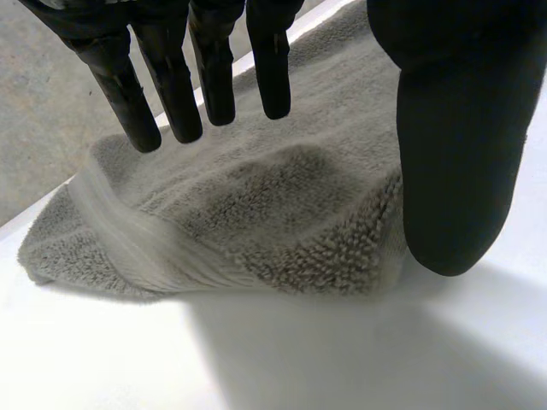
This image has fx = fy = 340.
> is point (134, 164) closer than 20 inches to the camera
yes
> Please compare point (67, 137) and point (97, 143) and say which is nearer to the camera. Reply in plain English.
point (97, 143)
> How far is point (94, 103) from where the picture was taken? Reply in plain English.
Approximately 24.4 inches.
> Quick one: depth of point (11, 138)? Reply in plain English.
22.6 inches.
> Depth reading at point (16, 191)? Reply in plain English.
The depth is 23.6 inches.
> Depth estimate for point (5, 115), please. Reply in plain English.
Point (5, 115) sits about 22.1 inches away.
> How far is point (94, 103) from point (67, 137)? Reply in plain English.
roughly 3.2 inches
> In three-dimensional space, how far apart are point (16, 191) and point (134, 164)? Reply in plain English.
I'd say 16.0 inches.
